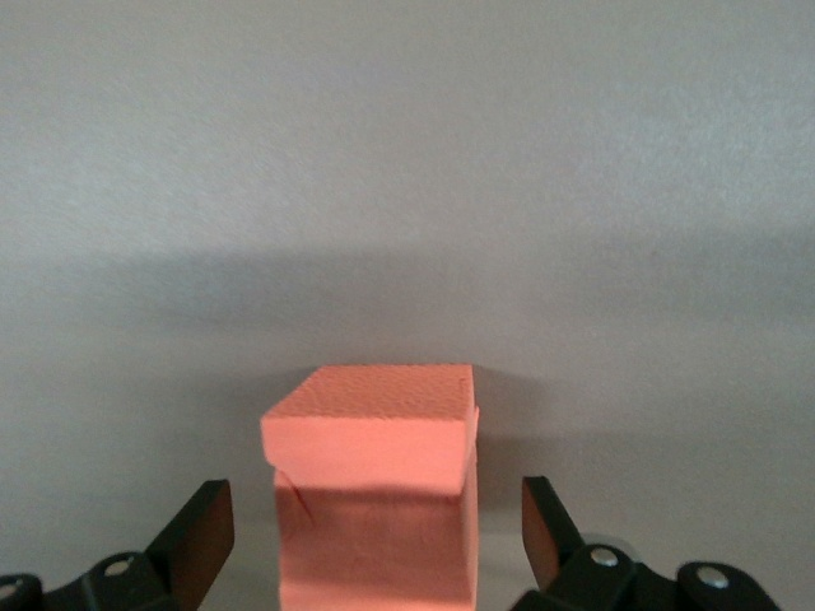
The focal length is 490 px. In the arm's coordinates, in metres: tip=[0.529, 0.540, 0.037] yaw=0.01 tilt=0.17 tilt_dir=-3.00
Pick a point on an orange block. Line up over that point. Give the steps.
Orange block: pixel (372, 503)
Going straight down, the gripper lands at: (378, 486)
Gap right in the picture ≈ 0.006 m
Gap up in the picture ≈ 0.011 m (as if seen from straight overhead; perspective puts the point's pixel below the landing spot)
Picture right, in the arm's axes = (cos(yaw), sin(yaw)) = (cos(0.01), sin(0.01)) = (1.000, 0.010)
Picture up, in the arm's axes = (-sin(yaw), cos(yaw)) = (-0.010, 1.000)
Move = gap right · picture right + gap up · picture up = 0.006 · (1.000, 0.010) + 0.011 · (-0.010, 1.000) = (0.006, 0.011) m
Goal = tip + move = (0.529, 0.540) + (0.006, 0.011) = (0.535, 0.551) m
Length of the move = √(0.006² + 0.011²) = 0.013 m
Lined up already (within 0.02 m)? 0.013 < 0.02, so yes
